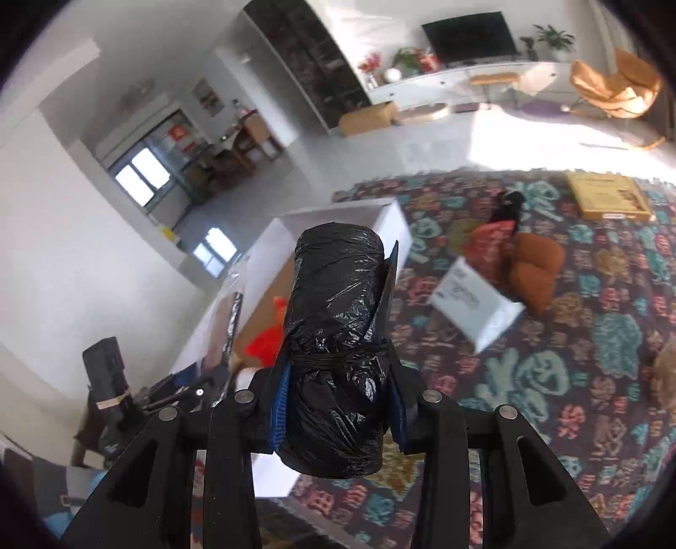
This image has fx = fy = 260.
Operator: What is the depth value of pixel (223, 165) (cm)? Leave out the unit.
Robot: 383.7
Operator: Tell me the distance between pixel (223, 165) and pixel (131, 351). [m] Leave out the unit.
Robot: 3.521
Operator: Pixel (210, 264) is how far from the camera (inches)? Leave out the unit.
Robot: 97.7
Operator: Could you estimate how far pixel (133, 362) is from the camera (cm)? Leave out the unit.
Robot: 135.3
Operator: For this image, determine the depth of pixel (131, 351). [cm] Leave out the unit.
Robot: 134.0
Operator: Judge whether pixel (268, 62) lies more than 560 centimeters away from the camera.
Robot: no
